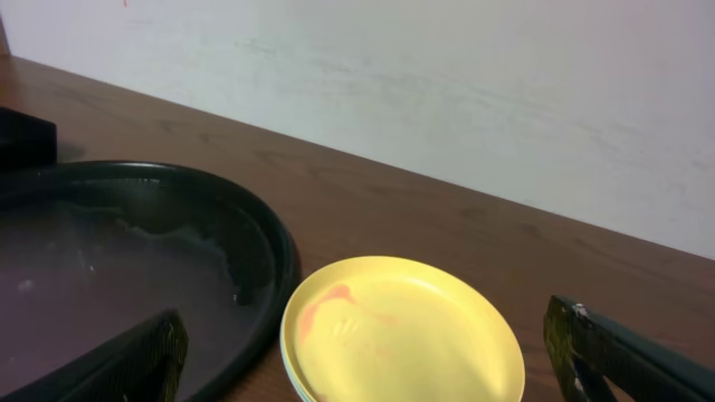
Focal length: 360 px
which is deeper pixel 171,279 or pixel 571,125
Pixel 571,125
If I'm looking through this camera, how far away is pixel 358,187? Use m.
About 0.549 m
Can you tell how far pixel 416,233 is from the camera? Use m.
About 0.465 m
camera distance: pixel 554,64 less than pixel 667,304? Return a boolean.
False
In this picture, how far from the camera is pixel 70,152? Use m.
About 0.490 m
